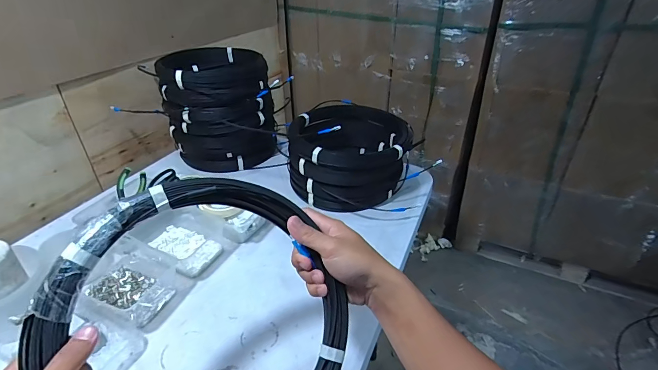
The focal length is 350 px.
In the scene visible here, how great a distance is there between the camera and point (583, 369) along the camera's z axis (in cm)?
117.0

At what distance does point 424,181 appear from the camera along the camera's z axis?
905 mm

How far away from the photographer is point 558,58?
1.11m

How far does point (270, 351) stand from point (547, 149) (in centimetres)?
120.7

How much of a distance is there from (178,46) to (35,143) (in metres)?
0.49

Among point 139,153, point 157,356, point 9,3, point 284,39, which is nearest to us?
point 157,356

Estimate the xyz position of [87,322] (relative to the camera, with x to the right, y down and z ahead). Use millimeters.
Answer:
(-389, 222, 560)

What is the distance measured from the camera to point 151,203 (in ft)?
1.15

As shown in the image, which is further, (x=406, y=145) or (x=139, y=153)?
(x=139, y=153)

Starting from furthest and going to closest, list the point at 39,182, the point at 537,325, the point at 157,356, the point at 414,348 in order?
1. the point at 537,325
2. the point at 39,182
3. the point at 157,356
4. the point at 414,348

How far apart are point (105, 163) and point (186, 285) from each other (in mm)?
570

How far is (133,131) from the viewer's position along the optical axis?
103.4cm

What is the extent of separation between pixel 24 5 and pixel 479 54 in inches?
51.27

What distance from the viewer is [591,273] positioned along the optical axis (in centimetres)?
145.7

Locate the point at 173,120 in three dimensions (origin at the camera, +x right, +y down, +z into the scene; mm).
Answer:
(-400, -167, 891)

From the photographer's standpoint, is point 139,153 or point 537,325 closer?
point 139,153

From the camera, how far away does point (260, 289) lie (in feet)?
2.06

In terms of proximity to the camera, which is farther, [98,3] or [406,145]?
[98,3]

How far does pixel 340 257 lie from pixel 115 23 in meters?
0.97

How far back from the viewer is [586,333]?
1336mm

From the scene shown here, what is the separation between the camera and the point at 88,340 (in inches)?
11.73

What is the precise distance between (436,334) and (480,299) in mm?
1262

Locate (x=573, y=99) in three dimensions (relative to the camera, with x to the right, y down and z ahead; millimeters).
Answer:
(820, -288, 1167)
